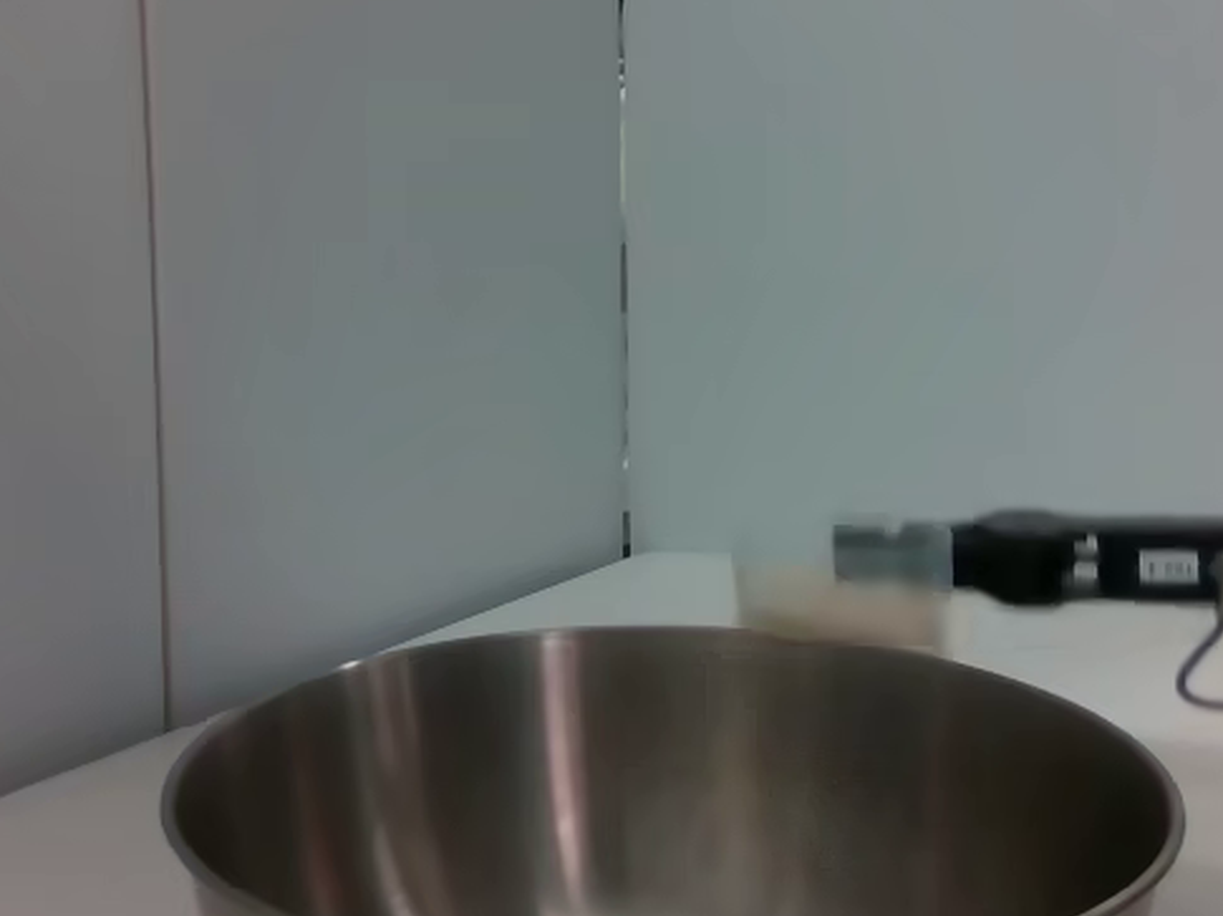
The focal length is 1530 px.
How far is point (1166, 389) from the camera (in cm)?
81.7
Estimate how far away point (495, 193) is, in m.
0.854
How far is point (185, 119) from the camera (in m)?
0.660
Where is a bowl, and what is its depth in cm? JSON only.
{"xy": [727, 798], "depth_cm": 43.2}
